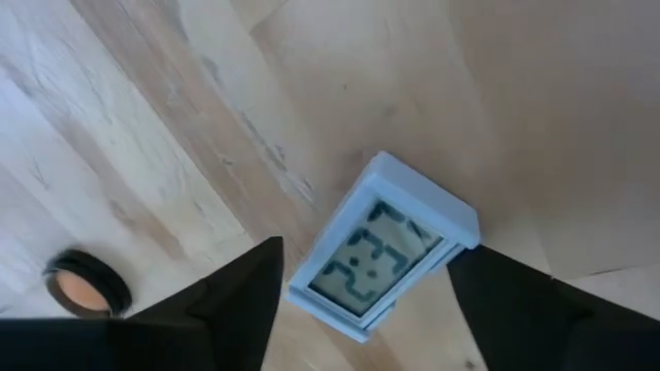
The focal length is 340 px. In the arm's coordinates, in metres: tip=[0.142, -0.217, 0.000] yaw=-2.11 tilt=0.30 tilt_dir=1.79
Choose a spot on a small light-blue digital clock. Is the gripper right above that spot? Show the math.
Small light-blue digital clock: at (384, 245)
Where the gripper would land: (363, 247)
Error right in the image ≈ 0.007 m
Error up in the image ≈ 0.011 m
Image right, in the arm's axes = (cos(yaw), sin(yaw)) = (cos(-2.11), sin(-2.11)) = (-0.513, -0.858)
Image up, in the arm's axes = (-sin(yaw), cos(yaw)) = (0.858, -0.513)
Move = error right · image right + error up · image up = 0.007 · (-0.513, -0.858) + 0.011 · (0.858, -0.513) = (0.006, -0.012) m
New position = tip + move = (0.142, -0.217) + (0.006, -0.012) = (0.148, -0.229) m
Length of the move = √(0.006² + (-0.012)²) = 0.013 m
Lined up (within 0.02 m)? 0.013 < 0.02, so yes
